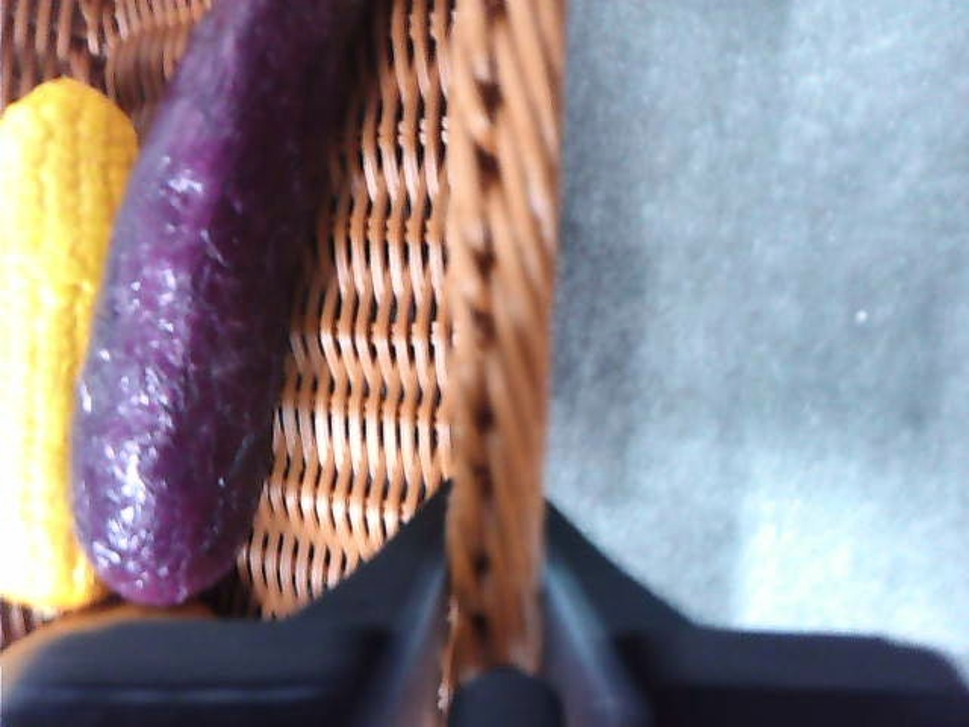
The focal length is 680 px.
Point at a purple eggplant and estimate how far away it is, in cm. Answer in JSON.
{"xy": [197, 302], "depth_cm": 14.3}
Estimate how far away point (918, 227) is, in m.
0.130
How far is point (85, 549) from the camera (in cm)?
15.7
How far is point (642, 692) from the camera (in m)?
0.062
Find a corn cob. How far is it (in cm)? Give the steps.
Pixel: (44, 302)
Endpoints: (68, 79), (68, 611)
Span in the image = 611 − 79 = 532 px
True span ≈ 13.2 cm
Depth = focal length × true span / span in the image = 680 × 13.2 / 532 = 16.9 cm
